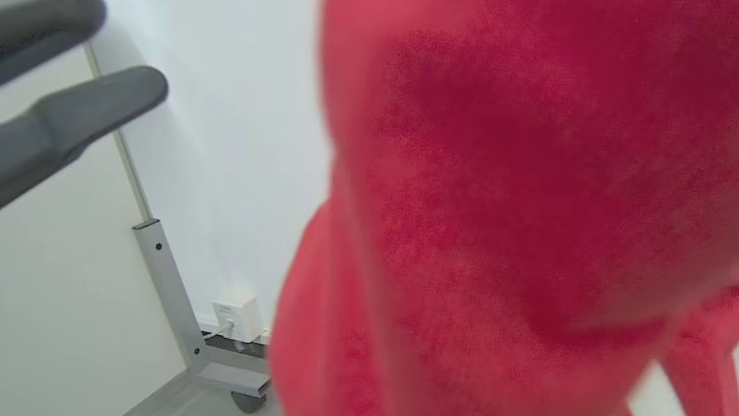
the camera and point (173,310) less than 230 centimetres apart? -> yes
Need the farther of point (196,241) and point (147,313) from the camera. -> point (196,241)
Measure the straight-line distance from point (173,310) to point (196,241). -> ~19.7 centimetres
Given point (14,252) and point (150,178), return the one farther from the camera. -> point (150,178)
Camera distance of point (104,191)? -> ~86.0 centimetres
